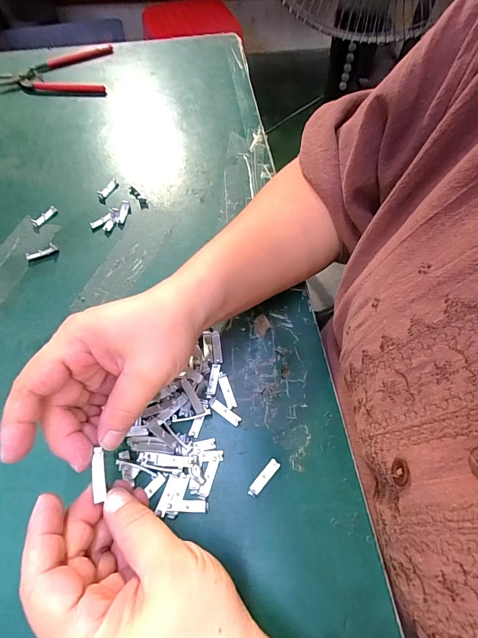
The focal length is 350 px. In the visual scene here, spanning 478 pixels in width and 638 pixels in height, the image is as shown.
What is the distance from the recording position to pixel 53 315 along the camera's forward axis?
0.31 meters

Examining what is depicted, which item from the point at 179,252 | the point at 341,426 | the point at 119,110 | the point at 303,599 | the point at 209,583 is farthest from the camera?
the point at 119,110

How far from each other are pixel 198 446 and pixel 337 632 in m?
0.14

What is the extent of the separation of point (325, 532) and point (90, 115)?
1.721 ft

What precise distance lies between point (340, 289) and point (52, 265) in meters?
0.27

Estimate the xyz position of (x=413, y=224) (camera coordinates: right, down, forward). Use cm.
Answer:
(9.6, -5.2, 19.0)

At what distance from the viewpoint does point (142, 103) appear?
0.45 m

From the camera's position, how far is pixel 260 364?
0.935ft

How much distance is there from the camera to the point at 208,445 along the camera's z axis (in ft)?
0.83

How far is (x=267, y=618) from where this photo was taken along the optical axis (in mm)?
209

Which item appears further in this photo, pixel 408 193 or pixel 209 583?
pixel 408 193

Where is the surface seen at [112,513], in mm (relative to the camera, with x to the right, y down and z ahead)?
(-67, 103, 183)

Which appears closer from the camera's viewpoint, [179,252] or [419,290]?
[419,290]

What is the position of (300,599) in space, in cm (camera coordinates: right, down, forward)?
(3.8, 17.4, 21.5)

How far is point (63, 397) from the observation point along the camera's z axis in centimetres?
20.0

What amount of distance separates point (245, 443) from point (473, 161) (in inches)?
8.63

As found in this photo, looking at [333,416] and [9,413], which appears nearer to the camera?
[9,413]

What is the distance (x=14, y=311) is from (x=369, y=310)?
30.2 cm

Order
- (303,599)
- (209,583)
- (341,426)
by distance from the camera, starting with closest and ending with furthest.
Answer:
1. (209,583)
2. (303,599)
3. (341,426)

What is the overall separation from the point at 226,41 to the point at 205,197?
0.32 m

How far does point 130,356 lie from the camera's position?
196 millimetres

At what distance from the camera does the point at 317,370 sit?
284 mm

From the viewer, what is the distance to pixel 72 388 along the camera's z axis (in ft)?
0.67
